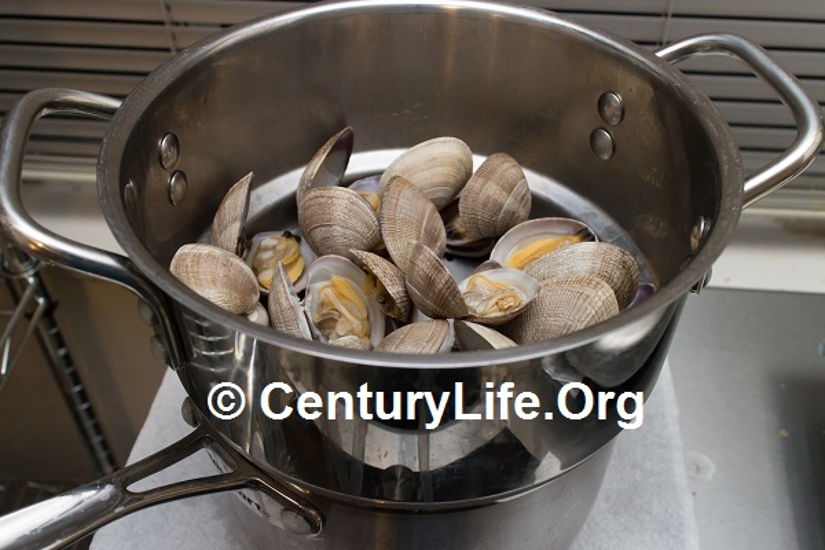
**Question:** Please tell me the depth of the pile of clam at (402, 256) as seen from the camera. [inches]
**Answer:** The depth is 20.5in.

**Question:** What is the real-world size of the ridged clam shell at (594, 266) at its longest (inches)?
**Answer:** close to 1.7in

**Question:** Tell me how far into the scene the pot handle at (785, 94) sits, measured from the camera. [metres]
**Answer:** 0.505m from the camera.

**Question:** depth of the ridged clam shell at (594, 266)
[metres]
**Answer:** 0.520m from the camera.

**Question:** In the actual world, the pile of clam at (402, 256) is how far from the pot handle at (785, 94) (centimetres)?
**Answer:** It's about 15.5cm.

